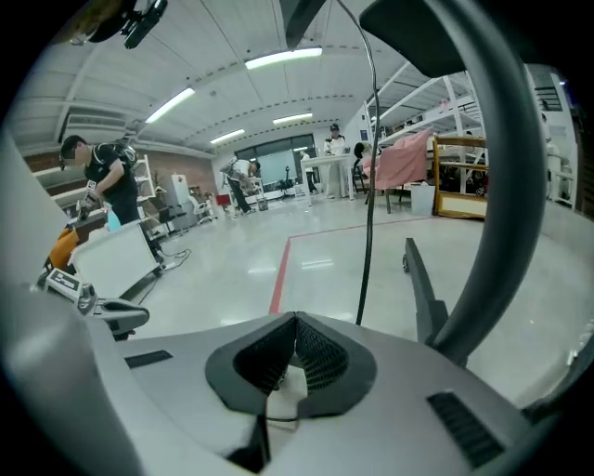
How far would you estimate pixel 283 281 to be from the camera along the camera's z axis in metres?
0.56

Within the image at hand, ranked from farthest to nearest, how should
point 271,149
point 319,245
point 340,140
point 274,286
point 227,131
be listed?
point 271,149, point 227,131, point 340,140, point 319,245, point 274,286

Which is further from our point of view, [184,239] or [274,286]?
[184,239]

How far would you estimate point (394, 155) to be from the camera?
1001 mm

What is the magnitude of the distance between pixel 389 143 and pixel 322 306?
124.82 inches

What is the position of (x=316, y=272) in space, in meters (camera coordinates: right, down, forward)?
(0.083, 0.123, 0.570)

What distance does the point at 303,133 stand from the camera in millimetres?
4496

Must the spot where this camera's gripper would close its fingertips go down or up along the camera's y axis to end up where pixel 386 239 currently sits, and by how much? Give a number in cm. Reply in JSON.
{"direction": "up", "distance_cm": 7.6}

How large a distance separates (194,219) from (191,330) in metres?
4.28

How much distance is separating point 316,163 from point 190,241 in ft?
7.51

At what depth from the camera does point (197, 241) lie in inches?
61.83

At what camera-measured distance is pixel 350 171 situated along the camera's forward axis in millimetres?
2108

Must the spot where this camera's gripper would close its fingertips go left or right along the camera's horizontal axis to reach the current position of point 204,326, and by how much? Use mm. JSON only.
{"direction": "left", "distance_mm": 299}

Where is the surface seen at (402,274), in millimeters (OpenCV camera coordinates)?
(392, 117, 444)

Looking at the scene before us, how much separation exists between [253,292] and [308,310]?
0.784 feet

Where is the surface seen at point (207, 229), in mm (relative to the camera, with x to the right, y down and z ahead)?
(-1658, -262, 2337)

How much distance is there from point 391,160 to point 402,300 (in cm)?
129.1

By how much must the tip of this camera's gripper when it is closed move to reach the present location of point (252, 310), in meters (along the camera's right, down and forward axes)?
(-0.139, 0.171, 0.322)

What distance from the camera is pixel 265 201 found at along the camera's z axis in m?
3.06

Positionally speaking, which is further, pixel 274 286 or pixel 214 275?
pixel 214 275

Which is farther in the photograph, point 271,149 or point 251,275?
point 271,149

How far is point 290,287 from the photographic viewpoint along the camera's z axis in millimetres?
512

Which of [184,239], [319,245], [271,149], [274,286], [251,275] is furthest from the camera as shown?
[271,149]

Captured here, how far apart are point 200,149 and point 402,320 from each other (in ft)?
22.45

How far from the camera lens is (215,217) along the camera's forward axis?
388.5cm

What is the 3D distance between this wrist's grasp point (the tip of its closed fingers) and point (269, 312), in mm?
358

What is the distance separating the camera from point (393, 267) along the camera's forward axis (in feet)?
1.63
